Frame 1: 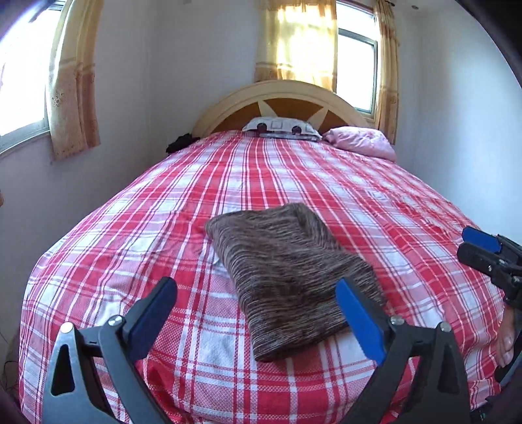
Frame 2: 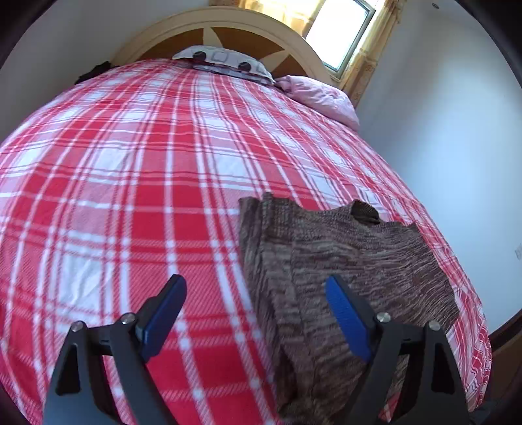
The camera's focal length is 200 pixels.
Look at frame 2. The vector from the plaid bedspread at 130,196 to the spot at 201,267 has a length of 10.7 centimeters.
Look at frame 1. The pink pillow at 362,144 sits 130.9 centimeters from the camera.
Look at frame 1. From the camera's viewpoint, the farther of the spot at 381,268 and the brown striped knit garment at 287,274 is the spot at 381,268.
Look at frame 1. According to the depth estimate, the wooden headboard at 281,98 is 158.6 centimeters from the camera.
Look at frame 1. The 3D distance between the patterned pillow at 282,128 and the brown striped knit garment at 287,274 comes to 146.1 centimeters.
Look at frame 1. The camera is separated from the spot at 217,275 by 28.8 centimeters.
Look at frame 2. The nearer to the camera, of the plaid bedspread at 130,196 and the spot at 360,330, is the spot at 360,330.
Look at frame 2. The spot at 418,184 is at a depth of 136.1 centimeters.
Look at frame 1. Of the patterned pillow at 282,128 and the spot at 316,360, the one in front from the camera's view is the spot at 316,360.
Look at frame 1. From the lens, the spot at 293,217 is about 33.9 centimeters away.
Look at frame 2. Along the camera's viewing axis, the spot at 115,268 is 13.0 centimeters out.
